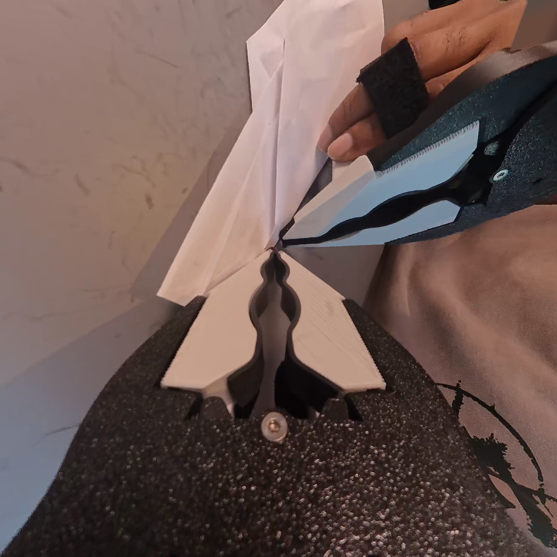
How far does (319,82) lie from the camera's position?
15.4 centimetres

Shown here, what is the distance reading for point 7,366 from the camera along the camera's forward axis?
0.249 feet

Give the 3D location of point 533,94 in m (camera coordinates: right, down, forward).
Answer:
(0.093, -0.067, 0.085)

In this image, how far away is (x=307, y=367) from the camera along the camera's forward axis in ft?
0.23

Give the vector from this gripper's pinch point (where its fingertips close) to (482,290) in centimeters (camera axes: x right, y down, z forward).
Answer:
(21.4, 2.7, 9.3)

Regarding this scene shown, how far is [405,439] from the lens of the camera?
0.175 ft

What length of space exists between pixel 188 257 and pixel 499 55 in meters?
0.14

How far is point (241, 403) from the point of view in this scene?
7.4cm

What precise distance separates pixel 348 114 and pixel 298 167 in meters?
0.04

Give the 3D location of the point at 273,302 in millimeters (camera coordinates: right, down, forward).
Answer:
(-3, 17, 166)

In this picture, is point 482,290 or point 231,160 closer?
point 231,160

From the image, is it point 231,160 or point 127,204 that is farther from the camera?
point 231,160

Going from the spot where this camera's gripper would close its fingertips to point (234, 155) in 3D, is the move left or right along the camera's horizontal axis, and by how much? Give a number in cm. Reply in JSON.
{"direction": "left", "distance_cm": 2.3}

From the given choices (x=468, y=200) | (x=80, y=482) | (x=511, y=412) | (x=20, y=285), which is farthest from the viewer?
(x=511, y=412)

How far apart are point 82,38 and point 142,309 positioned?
0.310ft

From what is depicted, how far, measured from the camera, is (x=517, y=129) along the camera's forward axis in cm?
9.3

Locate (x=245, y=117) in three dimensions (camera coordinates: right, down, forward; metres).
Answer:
(-0.017, -0.084, 0.122)

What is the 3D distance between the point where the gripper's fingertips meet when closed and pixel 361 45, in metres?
0.17

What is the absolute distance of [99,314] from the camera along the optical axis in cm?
9.1

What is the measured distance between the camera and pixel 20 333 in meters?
0.08

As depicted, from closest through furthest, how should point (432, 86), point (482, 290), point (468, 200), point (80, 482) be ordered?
1. point (80, 482)
2. point (432, 86)
3. point (468, 200)
4. point (482, 290)

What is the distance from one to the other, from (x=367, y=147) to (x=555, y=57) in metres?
0.06

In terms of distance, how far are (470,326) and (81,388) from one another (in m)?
0.31

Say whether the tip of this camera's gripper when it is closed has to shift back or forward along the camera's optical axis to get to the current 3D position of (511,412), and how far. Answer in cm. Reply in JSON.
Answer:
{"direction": "forward", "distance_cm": 4.7}

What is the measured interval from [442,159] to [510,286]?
8.35 inches

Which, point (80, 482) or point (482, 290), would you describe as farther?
point (482, 290)

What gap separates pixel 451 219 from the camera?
0.14 meters
